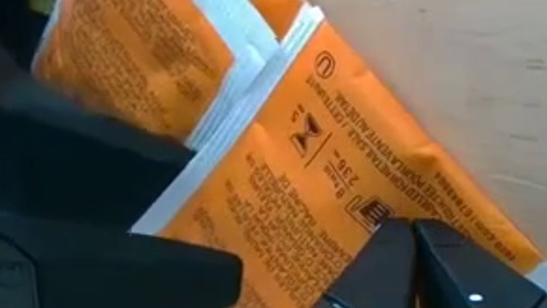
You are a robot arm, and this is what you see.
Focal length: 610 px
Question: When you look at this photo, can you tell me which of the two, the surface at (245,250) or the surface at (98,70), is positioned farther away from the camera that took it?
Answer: the surface at (98,70)

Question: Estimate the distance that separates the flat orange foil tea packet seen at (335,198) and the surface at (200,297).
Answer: 0.034 metres

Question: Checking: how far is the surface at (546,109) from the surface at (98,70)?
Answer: 0.106 metres

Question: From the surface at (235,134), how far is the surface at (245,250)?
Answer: 0.024 metres

